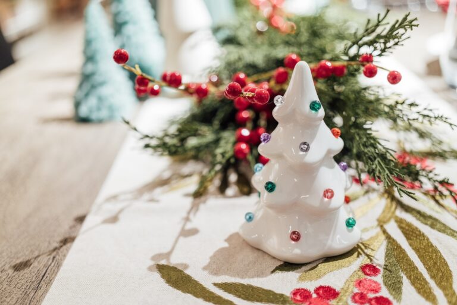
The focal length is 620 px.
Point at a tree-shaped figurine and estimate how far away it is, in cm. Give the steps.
Position in the image: (300, 183)
Edges: (300, 61), (302, 261)
Size in the image = √((302 - 300)² + (261 - 61)²) = 200 px
True size ≈ 14.7 cm
Distance from the camera = focal length · true size / size in the image = 620 · 14.7 / 200 = 45.6 cm
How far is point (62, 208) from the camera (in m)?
0.563
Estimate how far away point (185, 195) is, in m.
0.565
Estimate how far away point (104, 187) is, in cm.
58.9
